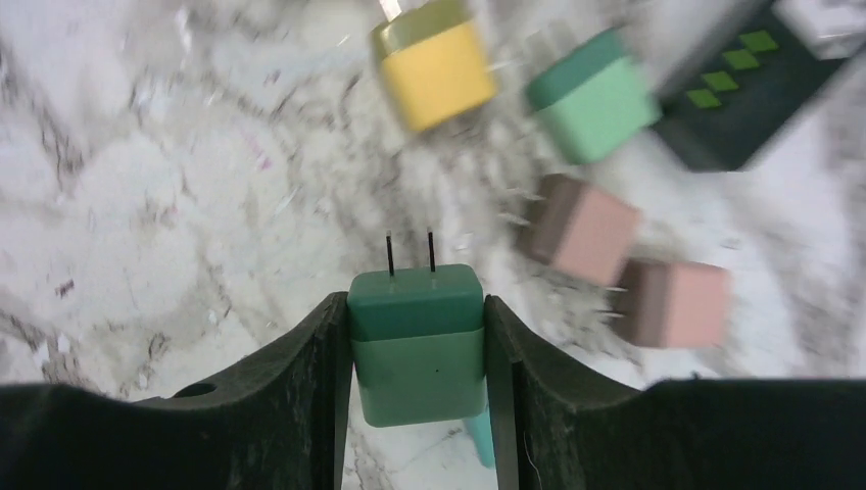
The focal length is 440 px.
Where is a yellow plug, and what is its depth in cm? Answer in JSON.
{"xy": [437, 67], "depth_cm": 18.0}
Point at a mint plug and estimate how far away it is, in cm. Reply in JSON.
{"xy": [594, 97], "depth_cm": 18.7}
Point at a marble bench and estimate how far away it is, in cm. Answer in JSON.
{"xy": [153, 204], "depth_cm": 20.1}
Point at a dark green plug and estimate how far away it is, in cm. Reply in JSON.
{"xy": [417, 357], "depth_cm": 13.4}
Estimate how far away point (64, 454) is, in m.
0.036
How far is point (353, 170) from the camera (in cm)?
20.8
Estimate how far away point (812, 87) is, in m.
0.185
